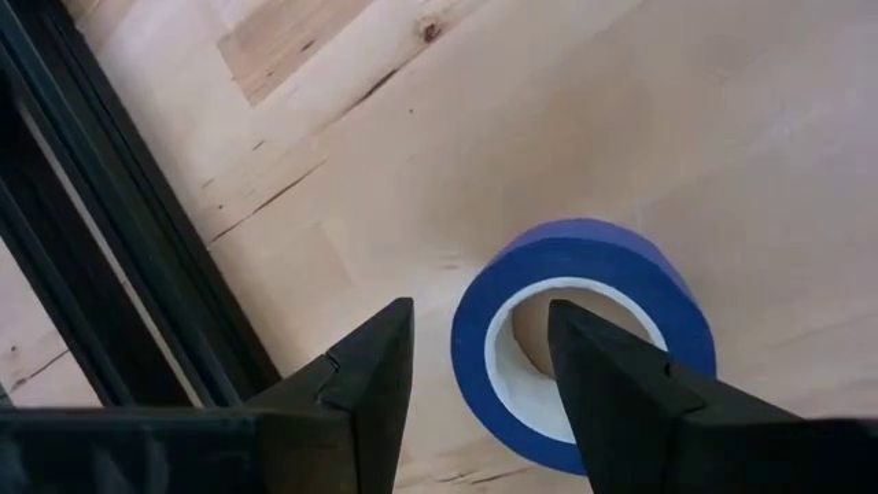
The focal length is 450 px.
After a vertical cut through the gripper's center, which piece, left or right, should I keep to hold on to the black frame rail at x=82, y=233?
Left
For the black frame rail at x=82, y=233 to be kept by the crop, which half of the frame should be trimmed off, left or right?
Right
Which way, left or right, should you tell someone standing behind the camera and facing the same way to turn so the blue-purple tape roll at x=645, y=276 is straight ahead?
Right
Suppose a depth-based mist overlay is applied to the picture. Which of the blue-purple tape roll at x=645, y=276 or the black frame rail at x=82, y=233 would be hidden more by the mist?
The black frame rail
